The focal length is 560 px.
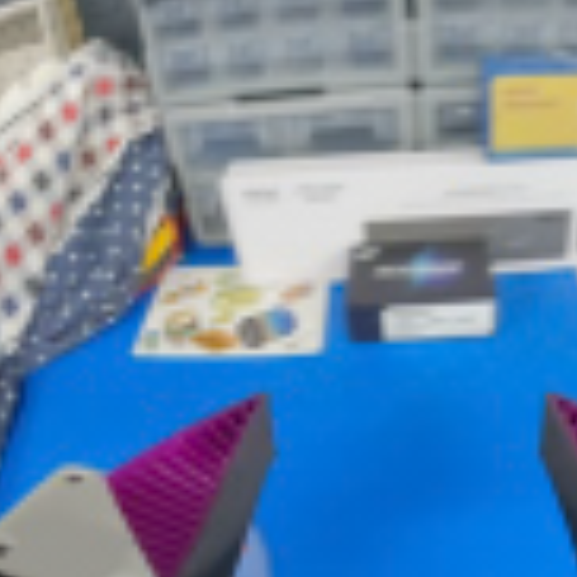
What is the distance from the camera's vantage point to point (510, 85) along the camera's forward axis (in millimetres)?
437

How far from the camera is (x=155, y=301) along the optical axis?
65.6 cm

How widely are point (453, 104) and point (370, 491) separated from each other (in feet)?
1.245

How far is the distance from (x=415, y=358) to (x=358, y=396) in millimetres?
67

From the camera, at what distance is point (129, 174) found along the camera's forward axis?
612 mm

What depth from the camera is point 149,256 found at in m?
0.655

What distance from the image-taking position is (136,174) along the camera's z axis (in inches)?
24.26

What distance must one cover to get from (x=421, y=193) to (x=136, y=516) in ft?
1.563

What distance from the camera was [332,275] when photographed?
615 mm

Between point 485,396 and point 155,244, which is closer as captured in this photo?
point 485,396

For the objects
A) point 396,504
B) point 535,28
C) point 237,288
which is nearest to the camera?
point 396,504

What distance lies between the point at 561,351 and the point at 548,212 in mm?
145

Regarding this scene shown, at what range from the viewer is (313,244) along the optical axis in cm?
59.1

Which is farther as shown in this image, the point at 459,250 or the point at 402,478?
the point at 459,250

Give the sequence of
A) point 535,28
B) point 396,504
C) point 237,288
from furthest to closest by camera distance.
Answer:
point 237,288 → point 535,28 → point 396,504

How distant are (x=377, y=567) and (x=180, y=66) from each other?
510 millimetres

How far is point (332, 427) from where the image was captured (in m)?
0.478

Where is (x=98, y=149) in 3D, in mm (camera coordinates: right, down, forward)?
(-239, -160, 640)

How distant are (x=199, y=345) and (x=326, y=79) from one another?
30.7 centimetres

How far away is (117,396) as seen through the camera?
0.551m

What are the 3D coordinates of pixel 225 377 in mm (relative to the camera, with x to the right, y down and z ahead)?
(-64, 89, 546)

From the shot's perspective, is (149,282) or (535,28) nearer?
(535,28)

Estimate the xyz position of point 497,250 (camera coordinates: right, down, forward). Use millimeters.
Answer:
(218, -37, 554)
